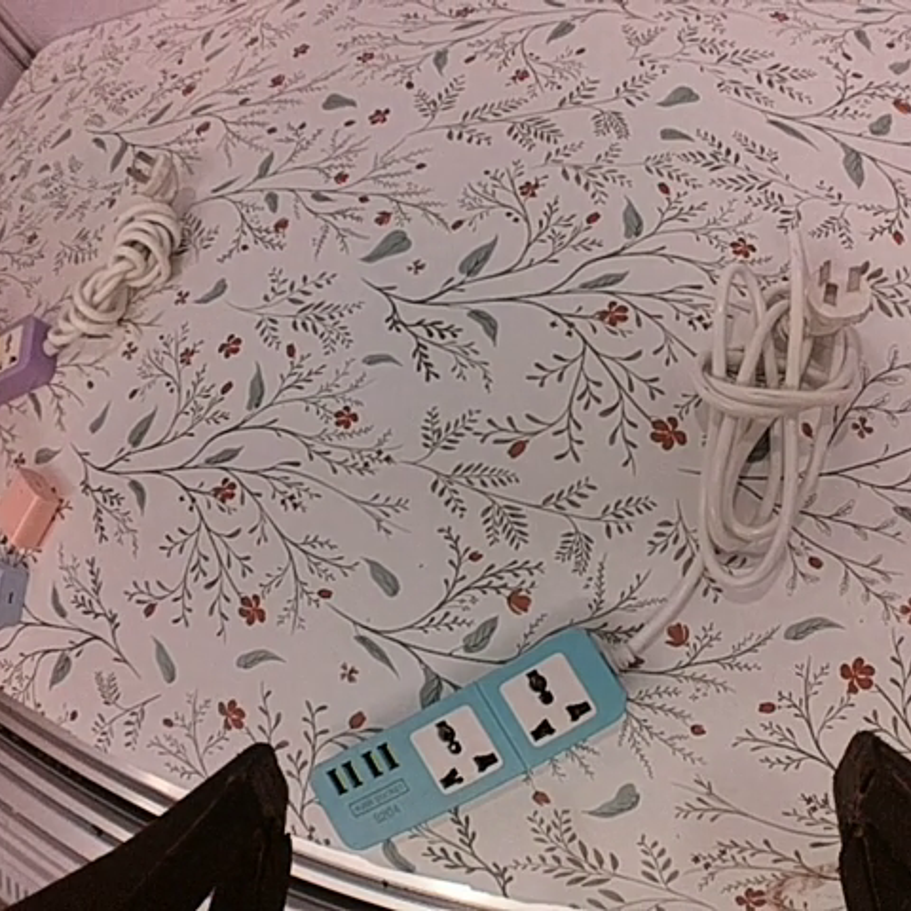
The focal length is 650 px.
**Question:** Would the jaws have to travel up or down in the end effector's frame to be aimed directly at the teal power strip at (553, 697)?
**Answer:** down

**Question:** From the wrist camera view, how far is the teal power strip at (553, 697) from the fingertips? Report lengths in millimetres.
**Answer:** 194 millimeters

